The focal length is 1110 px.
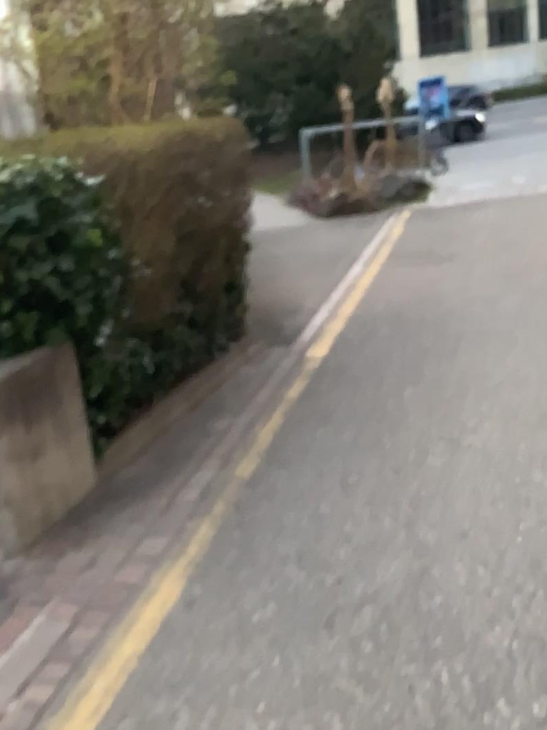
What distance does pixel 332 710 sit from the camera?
2.74 m

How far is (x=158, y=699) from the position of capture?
9.53ft

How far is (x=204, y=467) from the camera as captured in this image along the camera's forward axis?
16.1ft

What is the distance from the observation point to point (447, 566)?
11.7 feet

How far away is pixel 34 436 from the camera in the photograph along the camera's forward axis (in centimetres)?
431

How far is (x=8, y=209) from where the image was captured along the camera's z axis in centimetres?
426

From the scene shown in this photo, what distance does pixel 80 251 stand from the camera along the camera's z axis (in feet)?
15.2

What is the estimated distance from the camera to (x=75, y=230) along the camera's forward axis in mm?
4610

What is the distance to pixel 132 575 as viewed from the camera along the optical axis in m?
3.82

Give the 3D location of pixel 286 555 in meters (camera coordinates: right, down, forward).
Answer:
(0.05, 0.66, 3.83)

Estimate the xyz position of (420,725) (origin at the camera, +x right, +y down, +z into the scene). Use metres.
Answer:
(0.35, 0.85, 2.62)
